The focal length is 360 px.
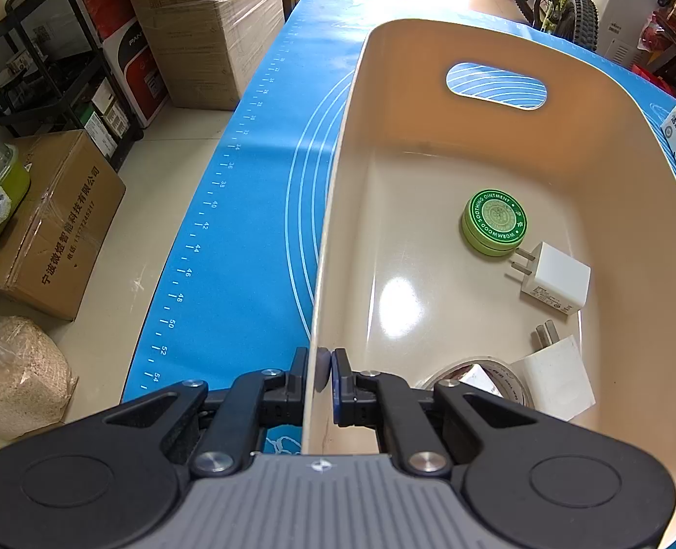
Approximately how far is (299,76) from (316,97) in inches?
1.65

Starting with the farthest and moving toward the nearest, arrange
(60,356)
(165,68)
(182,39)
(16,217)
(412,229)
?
(165,68), (182,39), (60,356), (16,217), (412,229)

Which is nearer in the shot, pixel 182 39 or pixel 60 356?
pixel 60 356

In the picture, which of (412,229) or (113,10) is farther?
(113,10)

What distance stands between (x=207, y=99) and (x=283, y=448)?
39.26 inches

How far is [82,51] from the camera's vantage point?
615 mm

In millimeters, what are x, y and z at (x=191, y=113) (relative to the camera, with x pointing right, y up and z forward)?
(-435, 484, 947)

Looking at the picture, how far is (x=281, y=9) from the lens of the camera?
36.18 inches

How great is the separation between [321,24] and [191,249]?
33.5cm

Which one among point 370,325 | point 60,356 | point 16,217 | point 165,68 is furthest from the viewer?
point 165,68

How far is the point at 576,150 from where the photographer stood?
239 millimetres

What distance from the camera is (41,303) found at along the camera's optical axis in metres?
0.575

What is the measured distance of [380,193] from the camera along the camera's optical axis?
26.9 cm

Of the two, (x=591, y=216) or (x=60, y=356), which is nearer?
(x=591, y=216)

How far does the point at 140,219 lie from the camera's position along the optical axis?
79.7 centimetres

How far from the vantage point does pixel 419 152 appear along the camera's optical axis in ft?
0.931

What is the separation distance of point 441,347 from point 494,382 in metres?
0.043

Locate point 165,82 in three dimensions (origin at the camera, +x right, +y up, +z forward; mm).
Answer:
(-498, 560, 863)

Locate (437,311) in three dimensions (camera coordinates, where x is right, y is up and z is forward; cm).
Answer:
(6.6, -2.5, 23.4)

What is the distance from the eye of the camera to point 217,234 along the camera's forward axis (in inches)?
10.32

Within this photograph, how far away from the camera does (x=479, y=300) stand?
0.238m

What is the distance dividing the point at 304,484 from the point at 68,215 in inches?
32.91

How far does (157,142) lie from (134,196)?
0.193 metres
